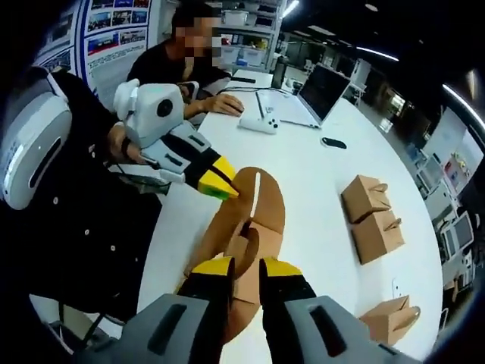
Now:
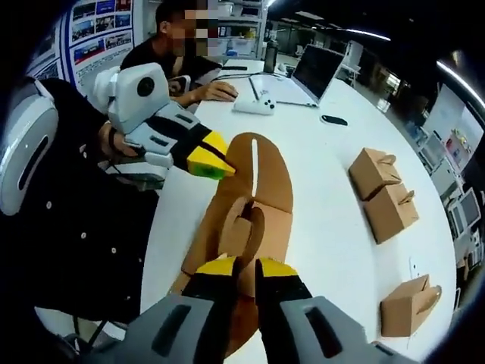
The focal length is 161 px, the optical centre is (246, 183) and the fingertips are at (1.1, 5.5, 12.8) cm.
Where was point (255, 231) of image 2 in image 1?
[250, 248]
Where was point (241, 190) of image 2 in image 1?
[241, 211]
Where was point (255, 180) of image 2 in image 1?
[254, 203]
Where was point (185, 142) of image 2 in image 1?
[197, 165]
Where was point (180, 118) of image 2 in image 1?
[193, 140]
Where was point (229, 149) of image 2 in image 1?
[236, 177]
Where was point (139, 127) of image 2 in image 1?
[155, 144]
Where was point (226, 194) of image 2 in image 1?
[228, 213]
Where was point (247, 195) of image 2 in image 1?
[246, 215]
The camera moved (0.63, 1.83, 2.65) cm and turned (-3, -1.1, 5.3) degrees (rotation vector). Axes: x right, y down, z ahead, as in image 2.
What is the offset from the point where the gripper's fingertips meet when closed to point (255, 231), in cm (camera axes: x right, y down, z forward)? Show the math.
In image 1: (250, 248)
Lens distortion: small
Without the rotation = (250, 248) rotated by (3, 1.1, -5.3) degrees = (258, 238)
Disparity in y = 238 - 231 = 7 px, too small to triangulate
Depth by eye ≈ 15.9 cm
Right of the camera ≈ 0.9 cm
Down from the camera ≈ 5.0 cm
From the fingertips = (right, down, depth) - fingertips = (0.9, 5.0, 15.9) - (1.1, 5.5, 12.8) = (-0.2, -0.5, 3.1) cm
Between the fingers? no
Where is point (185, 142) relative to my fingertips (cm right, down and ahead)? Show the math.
In image 1: (197, 165)
Lens distortion: too large to triangulate
Depth by eye ≈ 15.6 cm
Right of the camera ≈ -6.4 cm
Down from the camera ≈ -4.2 cm
From the fingertips = (right, down, depth) - fingertips = (-6.4, -4.2, 15.6) - (1.1, 5.5, 12.8) = (-7.5, -9.7, 2.8) cm
Between the fingers? no
